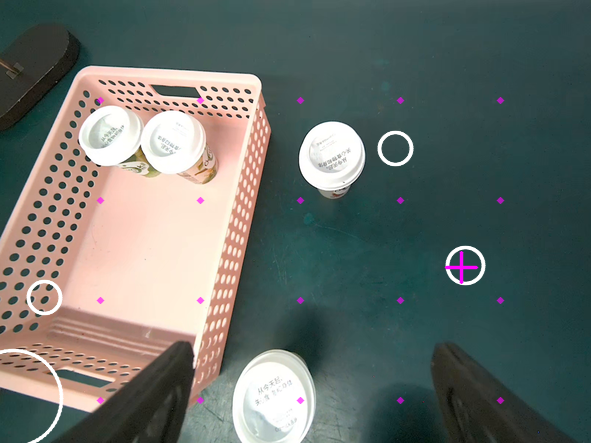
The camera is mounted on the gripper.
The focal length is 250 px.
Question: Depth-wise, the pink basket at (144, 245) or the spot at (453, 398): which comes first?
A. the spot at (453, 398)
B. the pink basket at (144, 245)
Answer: A

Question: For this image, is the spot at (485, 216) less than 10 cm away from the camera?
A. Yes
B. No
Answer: B

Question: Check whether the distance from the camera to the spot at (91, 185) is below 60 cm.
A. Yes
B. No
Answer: A

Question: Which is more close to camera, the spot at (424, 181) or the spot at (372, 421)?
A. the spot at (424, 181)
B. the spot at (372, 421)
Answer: B

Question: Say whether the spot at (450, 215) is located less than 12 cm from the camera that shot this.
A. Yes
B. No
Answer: B

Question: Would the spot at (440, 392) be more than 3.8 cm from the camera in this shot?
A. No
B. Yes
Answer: B

